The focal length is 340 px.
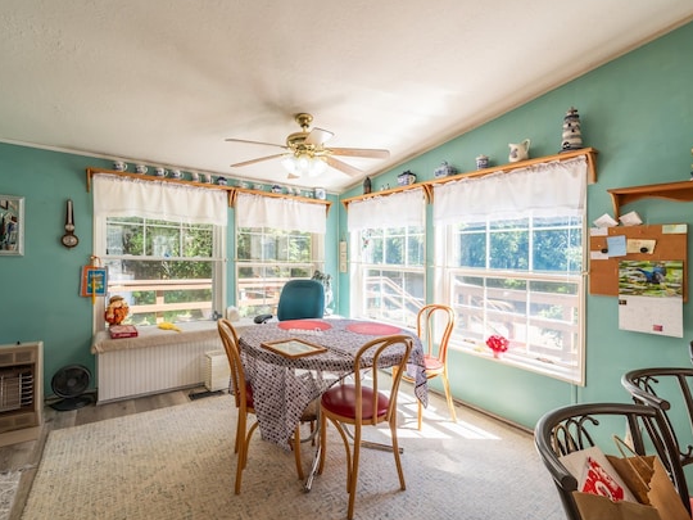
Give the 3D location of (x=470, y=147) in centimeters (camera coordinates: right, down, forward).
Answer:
(109, -101, 318)

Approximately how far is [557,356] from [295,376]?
2064 millimetres

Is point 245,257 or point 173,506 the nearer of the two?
point 173,506

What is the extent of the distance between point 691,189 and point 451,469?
6.90 ft

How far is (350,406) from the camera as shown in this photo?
72.3 inches

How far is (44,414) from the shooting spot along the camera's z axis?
2.62 m

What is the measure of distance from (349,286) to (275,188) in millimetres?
1598

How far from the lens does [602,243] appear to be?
2368 millimetres

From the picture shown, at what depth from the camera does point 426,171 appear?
3.58 m

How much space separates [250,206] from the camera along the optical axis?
12.7 feet

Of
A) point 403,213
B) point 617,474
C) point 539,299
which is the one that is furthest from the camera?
point 403,213

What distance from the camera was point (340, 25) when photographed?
1.80m

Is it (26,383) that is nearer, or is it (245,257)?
(26,383)

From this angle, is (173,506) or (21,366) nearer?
(173,506)

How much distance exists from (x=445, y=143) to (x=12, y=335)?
13.8 ft

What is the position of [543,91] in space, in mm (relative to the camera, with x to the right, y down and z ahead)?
(1440, -1243, 2676)

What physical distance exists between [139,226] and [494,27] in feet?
10.9

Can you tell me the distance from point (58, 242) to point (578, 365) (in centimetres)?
427

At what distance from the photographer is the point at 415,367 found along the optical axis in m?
2.18

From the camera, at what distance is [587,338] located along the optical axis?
248cm

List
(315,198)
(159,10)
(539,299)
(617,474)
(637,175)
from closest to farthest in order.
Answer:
1. (617,474)
2. (159,10)
3. (637,175)
4. (539,299)
5. (315,198)

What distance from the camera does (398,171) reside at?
3.92 metres

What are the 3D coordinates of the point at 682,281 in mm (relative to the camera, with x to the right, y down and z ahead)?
(1857, 122, 2072)
